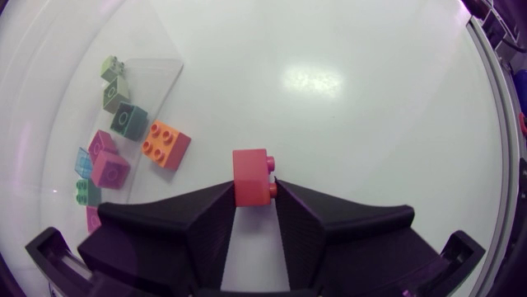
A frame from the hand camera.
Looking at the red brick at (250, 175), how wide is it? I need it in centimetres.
Approximately 1.9 centimeters.
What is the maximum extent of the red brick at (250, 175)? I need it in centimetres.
Approximately 3.0 centimeters.
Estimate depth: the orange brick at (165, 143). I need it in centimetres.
Approximately 13.6 centimeters.
